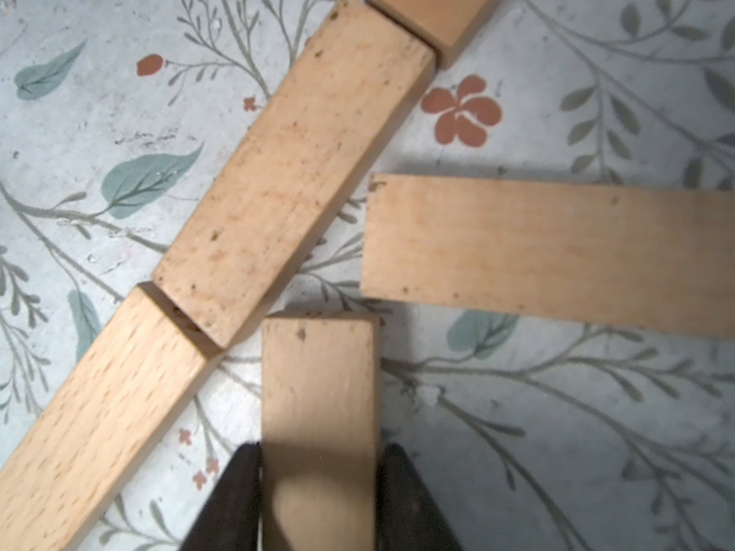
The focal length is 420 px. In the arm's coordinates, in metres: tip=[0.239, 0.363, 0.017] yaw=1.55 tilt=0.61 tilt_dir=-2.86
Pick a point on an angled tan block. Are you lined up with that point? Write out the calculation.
Angled tan block: pixel (147, 363)
Where the gripper would land if lowered straight down: (325, 469)
Error right in the picture ≈ -0.039 m
Error up in the picture ≈ 0.022 m
Picture right, in the arm's axes = (cos(yaw), sin(yaw)) = (cos(1.55), sin(1.55)) = (0.021, 1.000)
Picture up, in the arm's axes = (-sin(yaw), cos(yaw)) = (-1.000, 0.021)
Move = error right · picture right + error up · picture up = -0.039 · (0.021, 1.000) + 0.022 · (-1.000, 0.021) = (-0.023, -0.039) m
Goal = tip + move = (0.239, 0.363) + (-0.023, -0.039) = (0.216, 0.324) m
Distance to move = √((-0.023)² + (-0.039)²) = 0.045 m
Lined up (within 0.02 m)? 0.045 ≥ 0.02, so no
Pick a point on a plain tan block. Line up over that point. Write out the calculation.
Plain tan block: pixel (360, 75)
Where the gripper would land if lowered straight down: (325, 469)
Error right in the picture ≈ 0.010 m
Error up in the picture ≈ 0.080 m
Picture right, in the arm's axes = (cos(yaw), sin(yaw)) = (cos(1.55), sin(1.55)) = (0.021, 1.000)
Picture up, in the arm's axes = (-sin(yaw), cos(yaw)) = (-1.000, 0.021)
Move = error right · picture right + error up · picture up = 0.010 · (0.021, 1.000) + 0.080 · (-1.000, 0.021) = (-0.080, 0.012) m
Goal = tip + move = (0.239, 0.363) + (-0.080, 0.012) = (0.159, 0.375) m
Distance to move = √((-0.080)² + 0.012²) = 0.081 m
Already lined up (within 0.02 m)? 0.081 ≥ 0.02, so no
